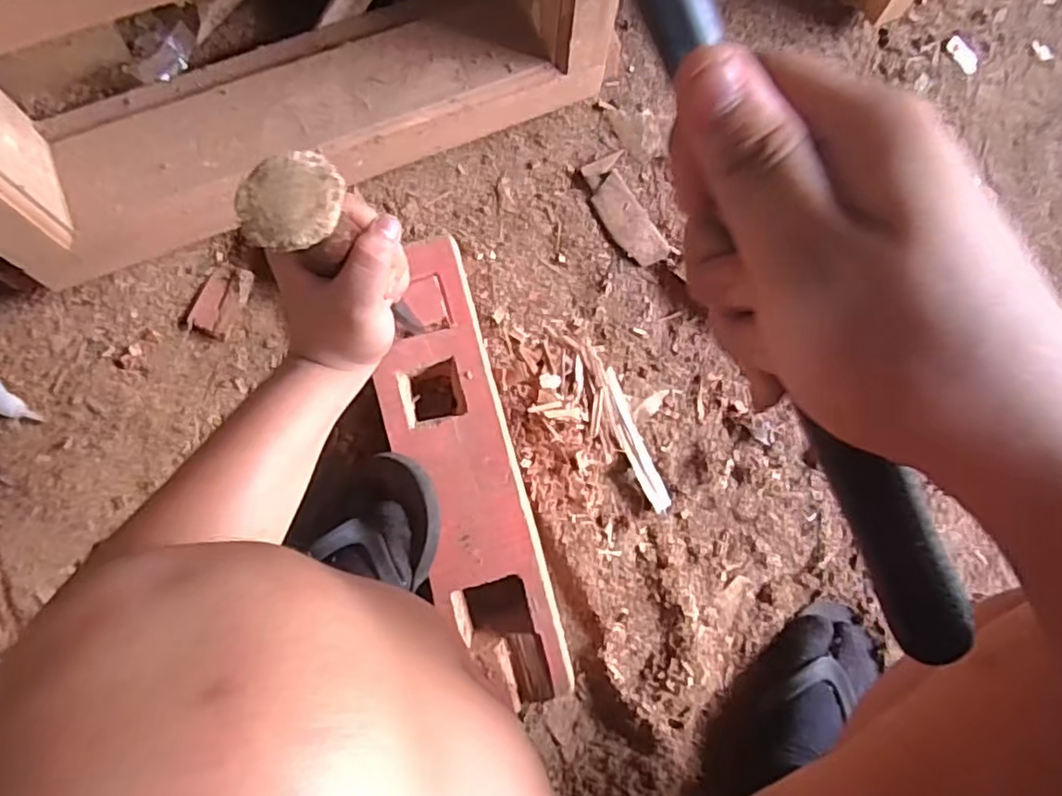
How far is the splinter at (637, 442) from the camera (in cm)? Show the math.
Endpoints: (603, 371), (665, 512)
Actual size: about 14.9 cm
Size in pixels = sqrt((665 - 603)^2 + (512 - 371)^2) = 154 px
Focal length: about 650 px
Distance = focal length * actual size / size in pixels = 650 * 14.9 / 154 = 62.9 cm
